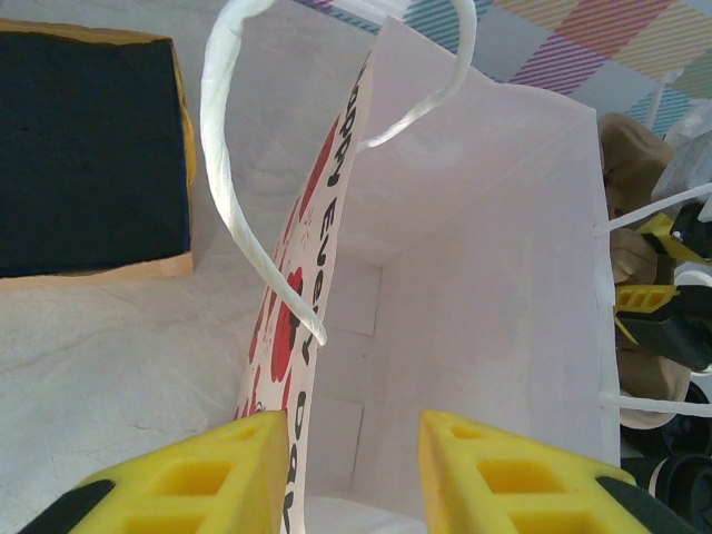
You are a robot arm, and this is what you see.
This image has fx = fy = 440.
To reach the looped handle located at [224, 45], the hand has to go left.
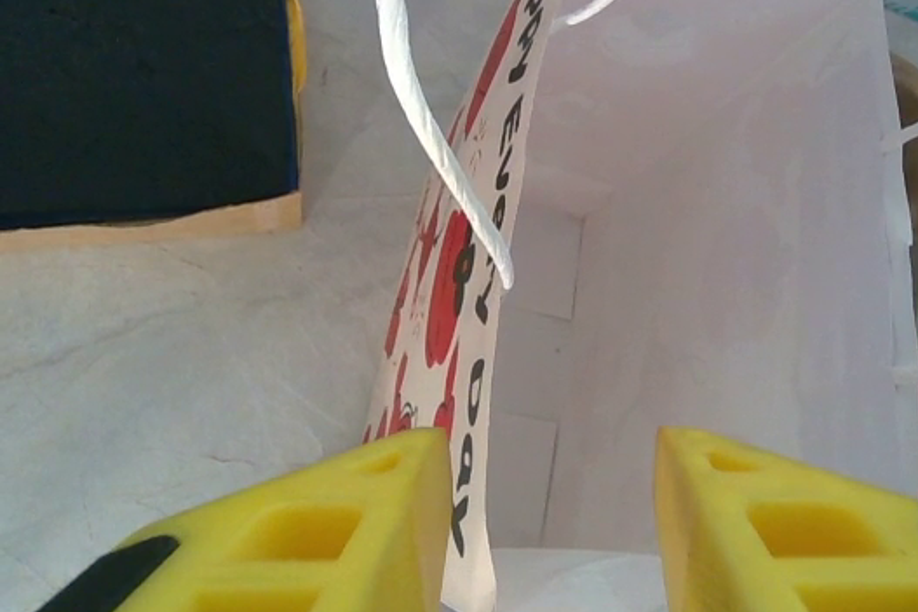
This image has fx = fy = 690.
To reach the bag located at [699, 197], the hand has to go right.
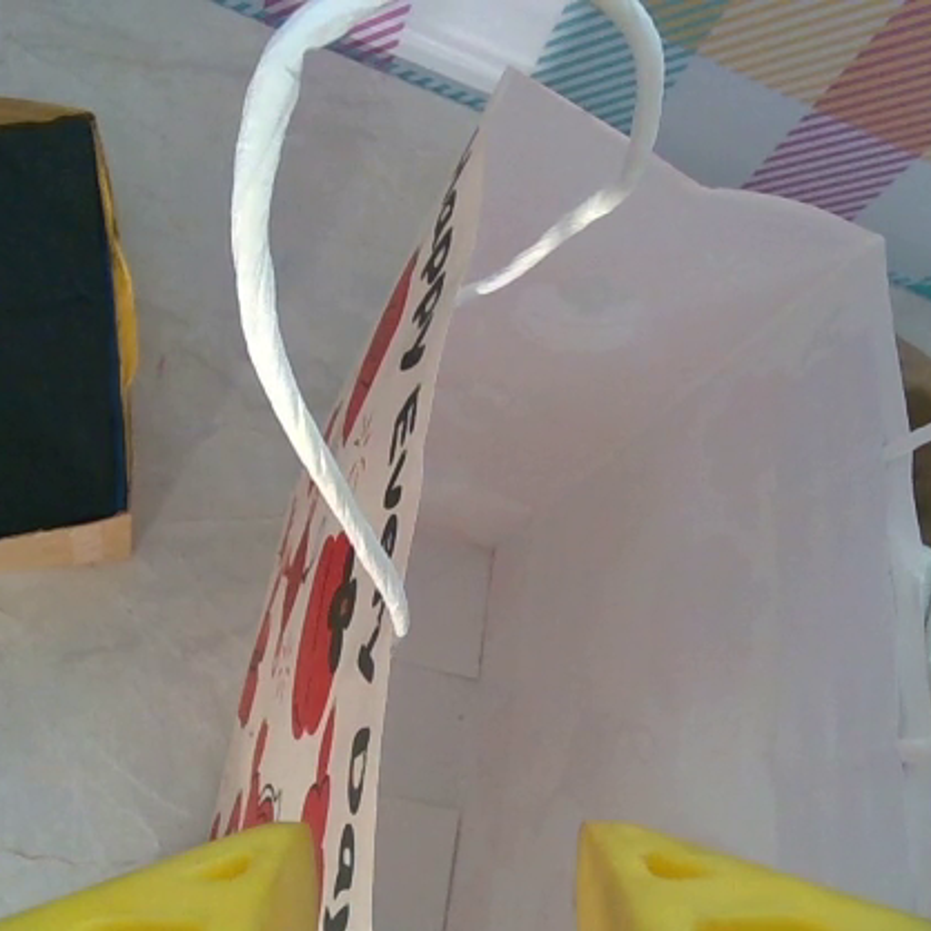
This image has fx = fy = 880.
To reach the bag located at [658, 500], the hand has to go right.
